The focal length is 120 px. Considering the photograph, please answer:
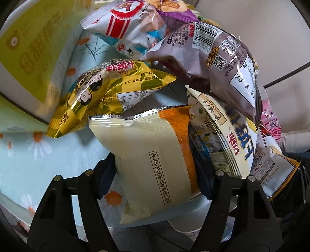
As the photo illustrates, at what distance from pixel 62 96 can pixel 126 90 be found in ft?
0.326

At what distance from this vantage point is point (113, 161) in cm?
8.9

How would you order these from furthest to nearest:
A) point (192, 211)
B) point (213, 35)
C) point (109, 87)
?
1. point (192, 211)
2. point (109, 87)
3. point (213, 35)

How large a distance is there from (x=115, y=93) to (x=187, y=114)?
0.194 ft

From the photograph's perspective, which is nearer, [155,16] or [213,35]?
[213,35]

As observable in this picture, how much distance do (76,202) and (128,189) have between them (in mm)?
75

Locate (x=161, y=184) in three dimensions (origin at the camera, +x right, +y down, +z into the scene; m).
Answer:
(0.004, 0.047, 0.077)

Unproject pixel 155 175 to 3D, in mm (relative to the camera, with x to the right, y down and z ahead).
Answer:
(0, 39, 78)

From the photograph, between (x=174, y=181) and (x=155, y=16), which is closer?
(x=174, y=181)

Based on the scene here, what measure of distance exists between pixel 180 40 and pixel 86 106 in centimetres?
9.2

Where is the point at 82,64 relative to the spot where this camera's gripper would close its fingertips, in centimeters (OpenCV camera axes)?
(-10.4, -11.2, 0.5)

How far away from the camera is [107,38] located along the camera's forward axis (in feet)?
0.373

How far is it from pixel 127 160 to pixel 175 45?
0.098 metres

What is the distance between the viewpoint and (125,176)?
0.268 feet

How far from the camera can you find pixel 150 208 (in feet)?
0.248

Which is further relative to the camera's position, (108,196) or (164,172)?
(108,196)

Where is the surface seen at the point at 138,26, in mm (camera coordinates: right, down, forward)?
(-19, -106, 107)

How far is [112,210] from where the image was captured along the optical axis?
0.095m

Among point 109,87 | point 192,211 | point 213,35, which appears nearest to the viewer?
point 213,35

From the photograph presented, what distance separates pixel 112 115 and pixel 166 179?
5.9 cm

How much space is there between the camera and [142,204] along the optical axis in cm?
7.7

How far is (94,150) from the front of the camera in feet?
0.368

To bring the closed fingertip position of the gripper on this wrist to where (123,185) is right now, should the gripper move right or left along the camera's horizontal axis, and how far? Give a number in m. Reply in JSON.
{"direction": "left", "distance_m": 0.025}

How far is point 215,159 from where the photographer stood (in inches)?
3.31

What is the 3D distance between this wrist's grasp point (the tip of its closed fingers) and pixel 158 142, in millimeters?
54

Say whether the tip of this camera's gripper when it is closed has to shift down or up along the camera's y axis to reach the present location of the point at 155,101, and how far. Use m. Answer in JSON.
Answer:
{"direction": "up", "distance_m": 0.056}

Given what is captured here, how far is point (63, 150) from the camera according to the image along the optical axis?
102 mm
